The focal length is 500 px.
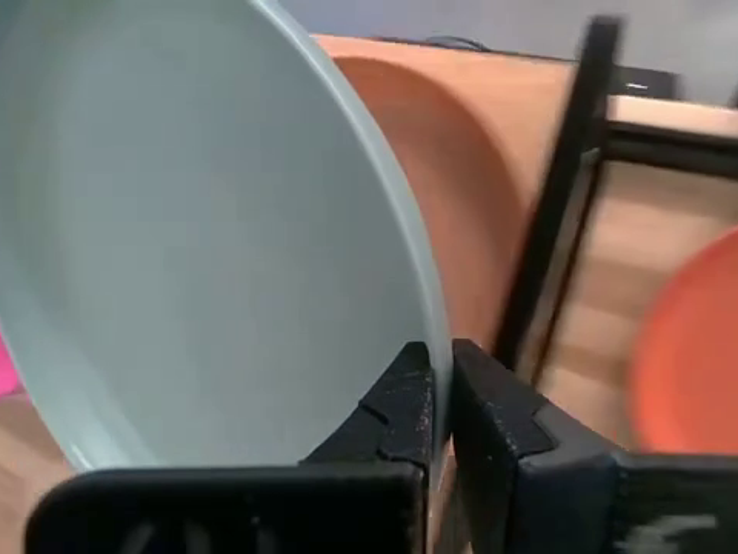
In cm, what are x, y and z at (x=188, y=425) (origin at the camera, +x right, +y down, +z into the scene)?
(-5.3, 4.4, 15.0)

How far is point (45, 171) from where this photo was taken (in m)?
0.148

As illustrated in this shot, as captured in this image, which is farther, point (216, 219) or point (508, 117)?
point (508, 117)

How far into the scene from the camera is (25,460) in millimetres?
510

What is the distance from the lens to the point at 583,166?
0.167 m

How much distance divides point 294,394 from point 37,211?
0.098 m

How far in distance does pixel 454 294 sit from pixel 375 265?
0.330 feet

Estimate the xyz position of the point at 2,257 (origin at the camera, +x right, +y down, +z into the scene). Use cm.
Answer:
(-11.4, -0.6, 16.0)

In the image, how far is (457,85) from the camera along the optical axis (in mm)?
198

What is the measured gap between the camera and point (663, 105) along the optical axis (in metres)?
0.306

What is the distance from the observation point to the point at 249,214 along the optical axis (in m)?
0.121

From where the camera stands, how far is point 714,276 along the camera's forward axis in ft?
0.907

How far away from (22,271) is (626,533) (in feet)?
0.591

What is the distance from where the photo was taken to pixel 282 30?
9.8 centimetres

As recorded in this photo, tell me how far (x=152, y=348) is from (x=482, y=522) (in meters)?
0.111

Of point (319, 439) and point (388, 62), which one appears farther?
point (388, 62)

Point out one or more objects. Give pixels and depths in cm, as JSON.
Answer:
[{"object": "tan plate", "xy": [451, 170], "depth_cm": 20.6}]

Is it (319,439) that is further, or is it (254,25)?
(319,439)
